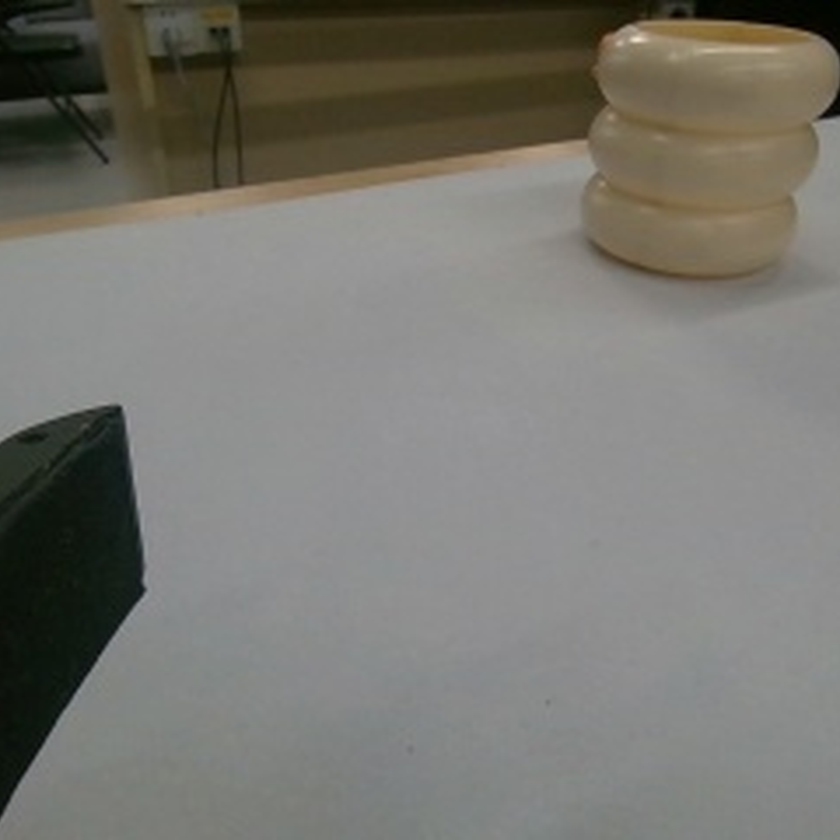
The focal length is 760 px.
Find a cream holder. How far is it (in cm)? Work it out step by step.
Location: (715, 85)
Edges: (589, 135), (812, 159)
Size in pixels = √((812 − 589)² + (159 − 135)²) = 224 px
Physical size ≈ 9.7 cm
Depth = focal length × physical size ÷ size in pixels = 760 × 9.7 ÷ 224 = 32.9 cm
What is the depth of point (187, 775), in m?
0.149
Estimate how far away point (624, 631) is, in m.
0.182
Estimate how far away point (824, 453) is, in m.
0.244
